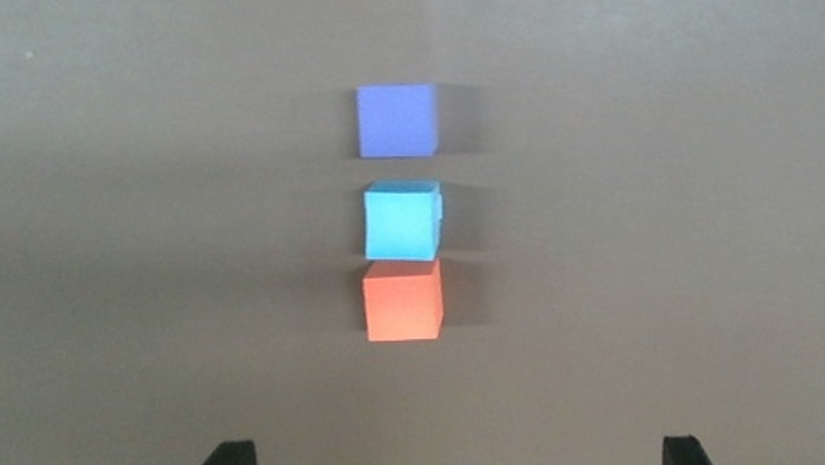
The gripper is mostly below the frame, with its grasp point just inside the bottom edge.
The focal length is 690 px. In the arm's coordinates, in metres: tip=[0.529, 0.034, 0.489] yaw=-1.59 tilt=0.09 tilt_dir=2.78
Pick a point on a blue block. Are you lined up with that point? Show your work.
Blue block: pixel (401, 210)
Going straight down, the gripper lands at: (504, 160)
Error right in the picture ≈ -0.089 m
Error up in the picture ≈ -0.036 m
Picture right, in the arm's axes = (cos(yaw), sin(yaw)) = (cos(-1.59), sin(-1.59)) = (-0.019, -1.000)
Picture up, in the arm's axes = (-sin(yaw), cos(yaw)) = (1.000, -0.019)
Move = error right × picture right + error up × picture up = -0.089 × (-0.019, -1.000) + (-0.036) × (1.000, -0.019) = (-0.034, 0.090) m
Goal = tip + move = (0.529, 0.034) + (-0.034, 0.090) = (0.495, 0.124) m
Length of the move = √((-0.034)² + 0.090²) = 0.096 m
Lined up (within 0.02 m)? 0.096 ≥ 0.02, so no
